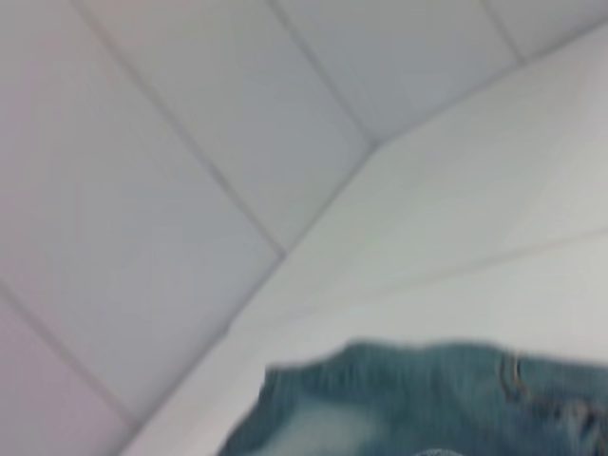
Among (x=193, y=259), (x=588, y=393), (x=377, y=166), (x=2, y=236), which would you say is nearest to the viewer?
(x=588, y=393)

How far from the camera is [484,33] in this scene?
3.215ft

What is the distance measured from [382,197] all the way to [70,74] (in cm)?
51.5

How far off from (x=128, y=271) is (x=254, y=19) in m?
0.521

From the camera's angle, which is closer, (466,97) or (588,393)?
(588,393)

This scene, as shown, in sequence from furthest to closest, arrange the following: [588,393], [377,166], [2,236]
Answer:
[377,166] > [2,236] > [588,393]

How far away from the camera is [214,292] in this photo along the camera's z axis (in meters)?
0.972

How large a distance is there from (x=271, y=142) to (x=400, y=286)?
1.734 feet

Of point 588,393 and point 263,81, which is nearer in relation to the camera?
point 588,393

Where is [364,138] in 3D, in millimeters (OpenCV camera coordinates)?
(114, -193, 1216)

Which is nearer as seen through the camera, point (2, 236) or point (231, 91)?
point (2, 236)

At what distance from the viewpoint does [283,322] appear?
799 millimetres

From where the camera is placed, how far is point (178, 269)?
938mm

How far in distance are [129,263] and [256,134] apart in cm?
33.3

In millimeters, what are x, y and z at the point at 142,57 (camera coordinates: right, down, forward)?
(-272, -278, 937)

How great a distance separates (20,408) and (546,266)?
0.691m

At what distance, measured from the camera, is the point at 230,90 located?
1.032 metres

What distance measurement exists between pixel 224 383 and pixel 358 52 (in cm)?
67.5

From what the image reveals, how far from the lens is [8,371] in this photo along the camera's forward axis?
0.776 metres

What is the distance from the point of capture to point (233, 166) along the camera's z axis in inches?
40.18

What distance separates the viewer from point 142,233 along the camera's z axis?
2.981ft

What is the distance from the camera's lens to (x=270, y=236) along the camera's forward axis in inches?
41.36

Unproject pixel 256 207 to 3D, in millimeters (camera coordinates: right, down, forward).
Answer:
(-97, -39, 1042)
